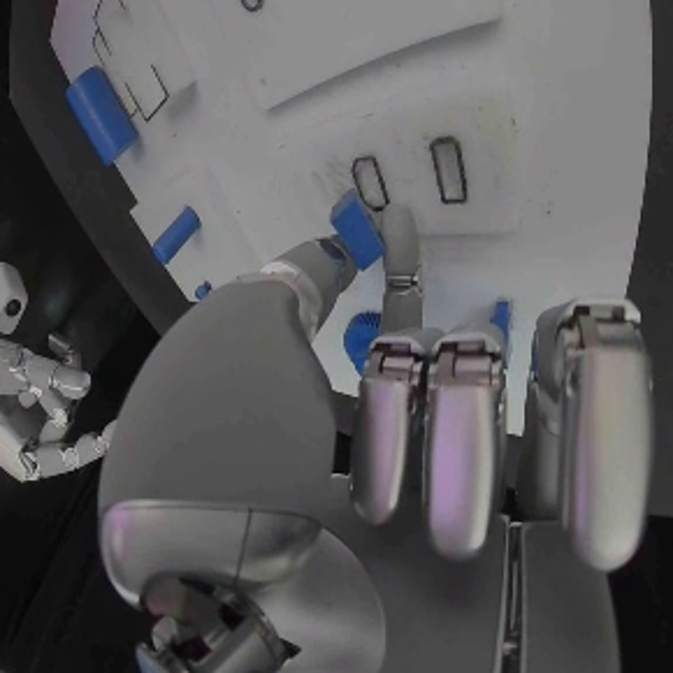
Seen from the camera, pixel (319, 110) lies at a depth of 4.8 inches.
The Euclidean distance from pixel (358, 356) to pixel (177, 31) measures 7.6 inches.
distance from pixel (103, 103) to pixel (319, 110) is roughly 7.0 inches
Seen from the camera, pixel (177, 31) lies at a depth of 4.8 inches.
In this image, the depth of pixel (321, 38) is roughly 3.7 inches.
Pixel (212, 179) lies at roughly 7.4 inches from the camera.
